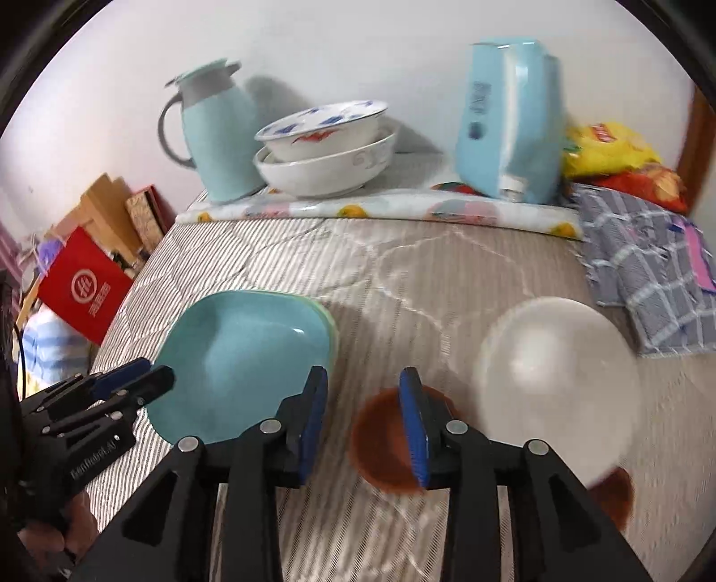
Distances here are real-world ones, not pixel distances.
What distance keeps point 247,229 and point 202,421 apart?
261mm

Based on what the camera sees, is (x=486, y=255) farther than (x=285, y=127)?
No

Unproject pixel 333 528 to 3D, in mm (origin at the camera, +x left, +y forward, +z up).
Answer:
(21, 146, -157)

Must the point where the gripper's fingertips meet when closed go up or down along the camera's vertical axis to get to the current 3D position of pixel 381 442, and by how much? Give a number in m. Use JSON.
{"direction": "down", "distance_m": 0.056}

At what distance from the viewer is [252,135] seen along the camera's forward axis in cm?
34.7

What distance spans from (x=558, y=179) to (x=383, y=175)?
0.250m

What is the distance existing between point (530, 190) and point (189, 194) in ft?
2.458

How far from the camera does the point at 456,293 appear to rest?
242mm

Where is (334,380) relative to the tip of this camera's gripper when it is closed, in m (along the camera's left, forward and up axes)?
(0.025, 0.084, -0.023)

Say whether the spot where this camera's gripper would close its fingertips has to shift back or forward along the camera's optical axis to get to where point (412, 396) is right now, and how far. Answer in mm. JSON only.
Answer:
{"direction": "back", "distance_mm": 36}

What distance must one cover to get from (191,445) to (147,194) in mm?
827

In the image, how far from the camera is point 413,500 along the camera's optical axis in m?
0.153

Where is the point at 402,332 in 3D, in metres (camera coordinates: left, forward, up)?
(-0.032, 0.229, -0.023)

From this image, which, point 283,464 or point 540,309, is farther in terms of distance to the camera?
point 540,309

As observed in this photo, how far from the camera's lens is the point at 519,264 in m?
0.248

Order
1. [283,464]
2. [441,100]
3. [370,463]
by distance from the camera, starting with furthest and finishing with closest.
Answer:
1. [441,100]
2. [370,463]
3. [283,464]

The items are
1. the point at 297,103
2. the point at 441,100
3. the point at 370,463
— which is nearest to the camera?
the point at 370,463

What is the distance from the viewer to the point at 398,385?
20.3 centimetres

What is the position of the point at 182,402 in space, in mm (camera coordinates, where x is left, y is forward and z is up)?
(155, 188, -83)

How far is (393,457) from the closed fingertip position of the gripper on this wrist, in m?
0.077

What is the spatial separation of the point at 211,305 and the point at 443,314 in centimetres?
21.6

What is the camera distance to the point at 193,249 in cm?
35.0

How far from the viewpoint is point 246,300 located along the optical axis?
0.236 meters

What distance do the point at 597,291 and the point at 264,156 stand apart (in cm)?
44.9

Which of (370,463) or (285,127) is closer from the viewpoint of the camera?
(370,463)

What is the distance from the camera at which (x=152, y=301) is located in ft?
1.007

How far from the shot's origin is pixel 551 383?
16.3 cm
